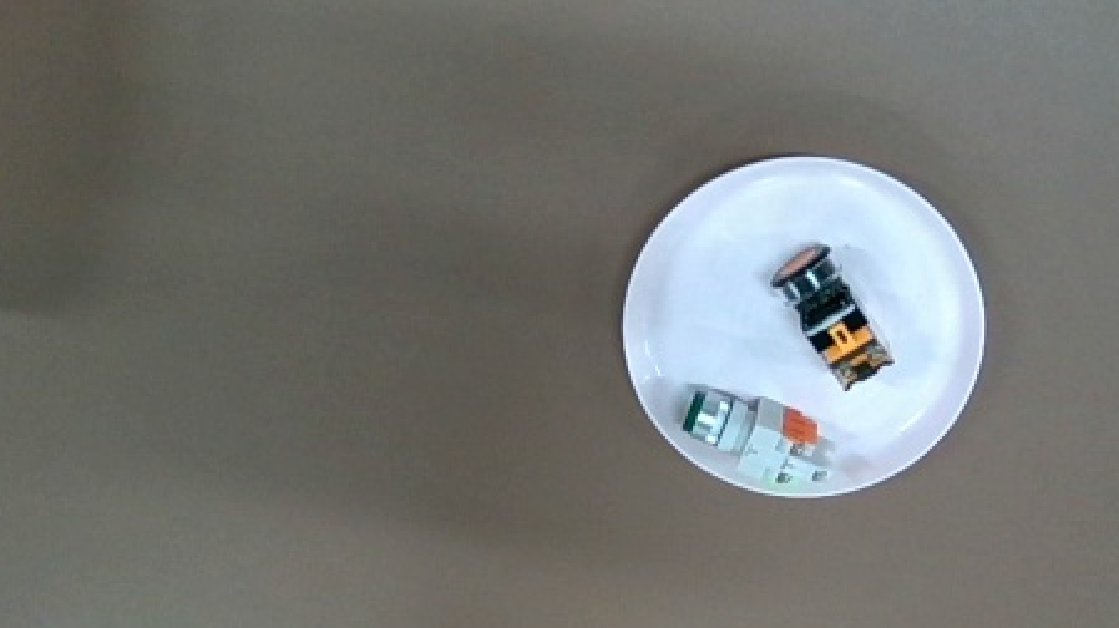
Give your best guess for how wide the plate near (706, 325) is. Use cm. 18.4
